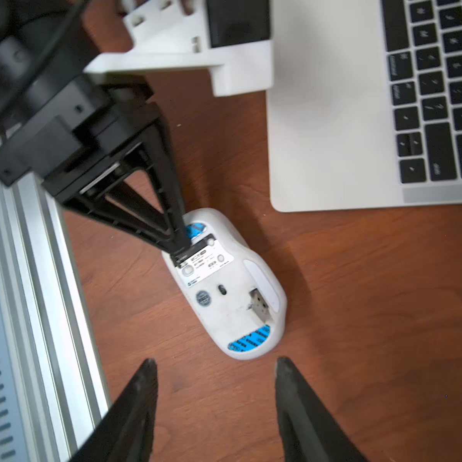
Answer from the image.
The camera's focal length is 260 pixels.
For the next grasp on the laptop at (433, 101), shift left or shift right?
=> right
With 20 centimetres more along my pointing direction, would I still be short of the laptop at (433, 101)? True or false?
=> False.
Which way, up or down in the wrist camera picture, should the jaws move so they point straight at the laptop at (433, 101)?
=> up
